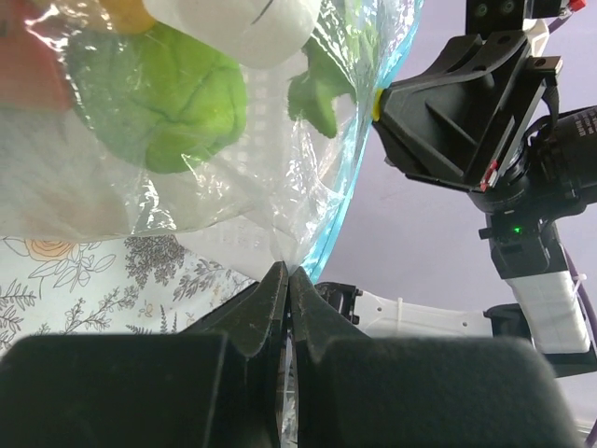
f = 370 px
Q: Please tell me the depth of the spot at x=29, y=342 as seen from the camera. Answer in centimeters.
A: 3.4 cm
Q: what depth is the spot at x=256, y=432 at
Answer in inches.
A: 2.3 in
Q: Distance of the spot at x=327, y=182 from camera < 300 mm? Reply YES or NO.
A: YES
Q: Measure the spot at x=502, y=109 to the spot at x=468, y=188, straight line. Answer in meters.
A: 0.053 m
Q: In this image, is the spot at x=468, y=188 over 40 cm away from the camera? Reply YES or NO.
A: NO
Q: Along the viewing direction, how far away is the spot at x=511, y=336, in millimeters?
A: 489 mm
